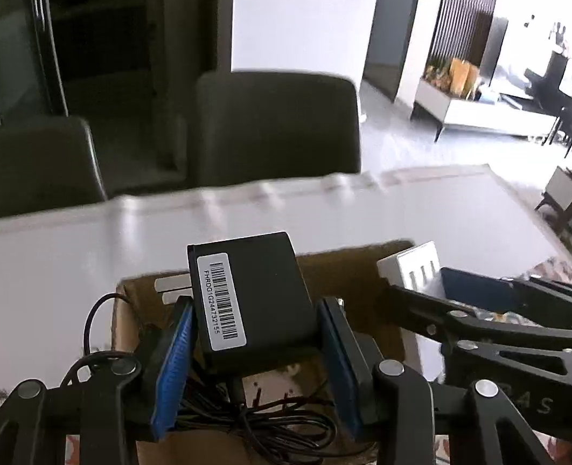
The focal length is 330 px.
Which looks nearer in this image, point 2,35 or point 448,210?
point 448,210

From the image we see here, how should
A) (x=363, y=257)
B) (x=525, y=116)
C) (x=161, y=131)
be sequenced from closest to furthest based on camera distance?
(x=363, y=257) < (x=161, y=131) < (x=525, y=116)

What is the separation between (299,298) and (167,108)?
1.546 metres

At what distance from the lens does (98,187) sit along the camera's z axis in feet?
1.583

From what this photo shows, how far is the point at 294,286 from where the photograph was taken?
0.385 ft

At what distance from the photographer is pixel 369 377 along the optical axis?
7.8cm

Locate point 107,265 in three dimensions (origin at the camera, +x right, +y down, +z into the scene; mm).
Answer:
(-232, 45, 387)

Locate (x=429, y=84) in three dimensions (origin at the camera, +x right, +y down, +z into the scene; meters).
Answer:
(1.141, -1.132, 2.227)

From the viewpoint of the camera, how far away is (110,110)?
2090mm

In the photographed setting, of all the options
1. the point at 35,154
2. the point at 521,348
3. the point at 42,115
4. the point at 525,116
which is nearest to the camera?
the point at 521,348

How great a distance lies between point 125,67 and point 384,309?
307.0 centimetres

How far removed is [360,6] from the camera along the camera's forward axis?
110.9 centimetres

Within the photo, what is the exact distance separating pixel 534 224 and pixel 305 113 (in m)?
0.559

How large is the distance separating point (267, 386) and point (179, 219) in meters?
0.279

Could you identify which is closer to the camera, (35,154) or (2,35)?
(35,154)

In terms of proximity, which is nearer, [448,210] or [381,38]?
[448,210]

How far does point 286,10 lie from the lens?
41.18 inches

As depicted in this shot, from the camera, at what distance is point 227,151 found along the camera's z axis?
65.6 cm

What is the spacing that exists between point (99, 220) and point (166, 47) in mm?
1101

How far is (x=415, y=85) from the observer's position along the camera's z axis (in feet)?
7.993

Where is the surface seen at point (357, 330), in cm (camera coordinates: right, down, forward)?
(7.1, 9.5, 31.0)

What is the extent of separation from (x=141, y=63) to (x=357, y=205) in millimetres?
2759

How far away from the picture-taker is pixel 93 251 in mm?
400
